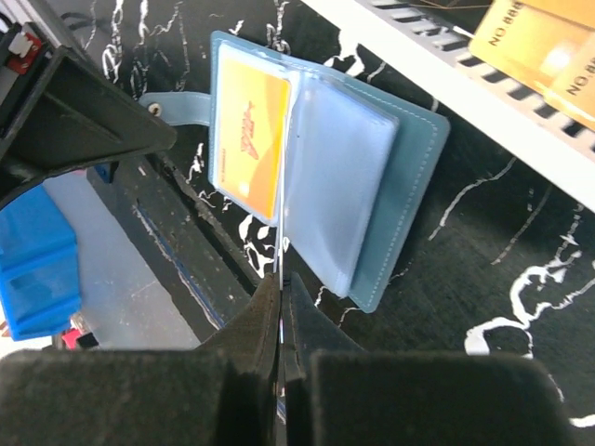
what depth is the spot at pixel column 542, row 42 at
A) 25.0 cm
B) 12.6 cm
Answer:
B
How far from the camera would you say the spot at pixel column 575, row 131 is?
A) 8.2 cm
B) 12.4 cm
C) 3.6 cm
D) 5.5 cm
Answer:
B
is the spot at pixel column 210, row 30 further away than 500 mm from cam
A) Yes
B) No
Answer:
B
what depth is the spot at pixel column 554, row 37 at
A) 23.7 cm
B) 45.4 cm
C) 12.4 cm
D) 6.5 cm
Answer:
C
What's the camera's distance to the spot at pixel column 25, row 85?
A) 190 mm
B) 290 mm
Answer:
A
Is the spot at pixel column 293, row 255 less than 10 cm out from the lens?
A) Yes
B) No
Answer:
B
